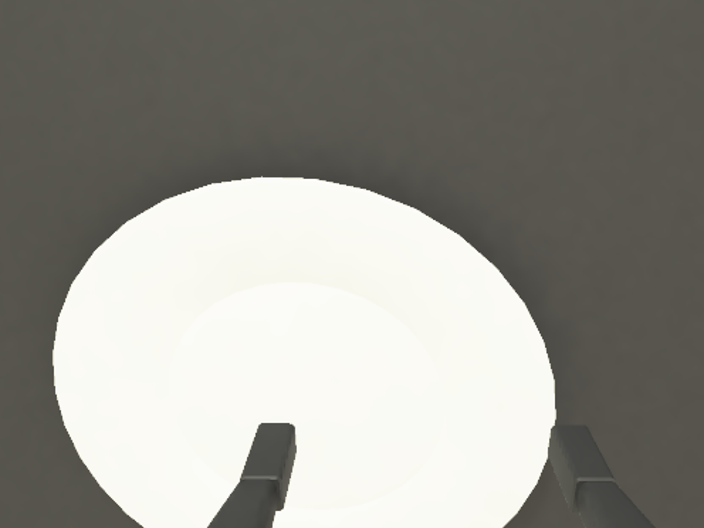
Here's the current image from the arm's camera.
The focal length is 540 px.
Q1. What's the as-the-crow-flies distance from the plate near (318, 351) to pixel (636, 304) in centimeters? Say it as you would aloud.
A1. fifteen centimetres

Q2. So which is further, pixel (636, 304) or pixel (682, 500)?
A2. pixel (682, 500)

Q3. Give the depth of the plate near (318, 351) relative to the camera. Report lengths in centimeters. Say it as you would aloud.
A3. twenty-six centimetres

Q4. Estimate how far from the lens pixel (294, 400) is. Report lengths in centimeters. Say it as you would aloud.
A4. twenty-eight centimetres

